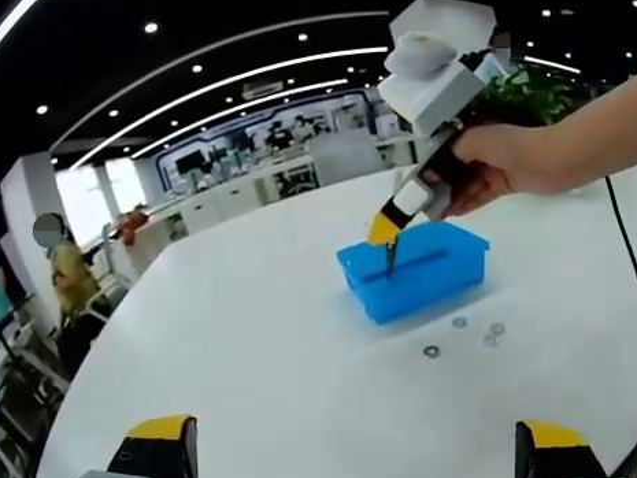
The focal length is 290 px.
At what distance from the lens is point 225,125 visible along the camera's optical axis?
513.9cm

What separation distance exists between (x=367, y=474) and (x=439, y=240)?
344mm

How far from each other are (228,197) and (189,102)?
3.380 metres

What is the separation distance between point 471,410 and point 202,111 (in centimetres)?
623.2

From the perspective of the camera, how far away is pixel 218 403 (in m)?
0.261

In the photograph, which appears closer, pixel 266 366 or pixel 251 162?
pixel 266 366

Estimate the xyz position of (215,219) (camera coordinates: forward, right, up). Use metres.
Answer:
(2.666, -0.989, 0.205)

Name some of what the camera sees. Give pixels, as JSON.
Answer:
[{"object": "blue container", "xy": [413, 273]}]

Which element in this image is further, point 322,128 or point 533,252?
point 322,128

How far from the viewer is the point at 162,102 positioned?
4.015 meters

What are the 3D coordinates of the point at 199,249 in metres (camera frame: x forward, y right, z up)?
(0.851, -0.373, -0.024)

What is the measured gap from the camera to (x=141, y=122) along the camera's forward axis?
423.4 cm

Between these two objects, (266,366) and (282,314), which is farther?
(282,314)

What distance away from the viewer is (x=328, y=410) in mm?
222

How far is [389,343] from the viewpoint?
0.278m

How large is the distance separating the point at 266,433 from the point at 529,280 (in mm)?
352

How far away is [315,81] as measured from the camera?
5.064 meters

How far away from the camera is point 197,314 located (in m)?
0.463
